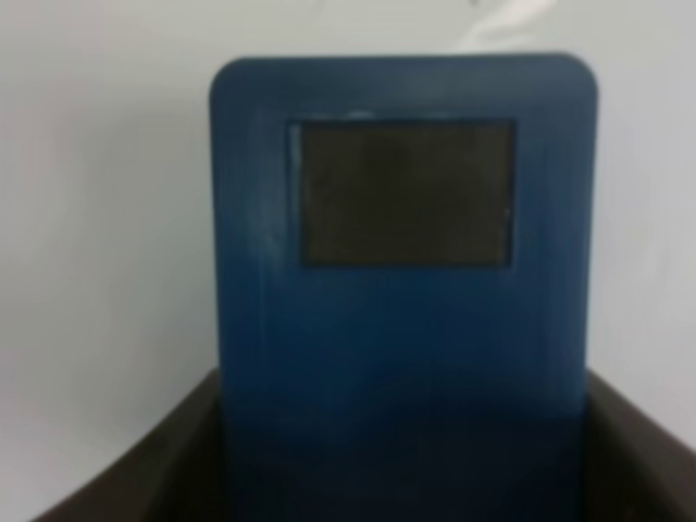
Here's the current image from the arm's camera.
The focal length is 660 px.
For the log: distance between point <286, 338> and point <534, 230>? [centimetres] 3.6
In this image, is point <469, 310> over 6.3 cm away from the camera? Yes
Estimate the distance from the camera to point <558, 255>. [centimetres] 8.6
Point <286, 338> is how far from the camera? [centimetres] 8.9
depth from camera for point <421, 306>
[centimetres] 8.7
What's the distance from my viewpoint to point <534, 230>? [centimetres] 8.6
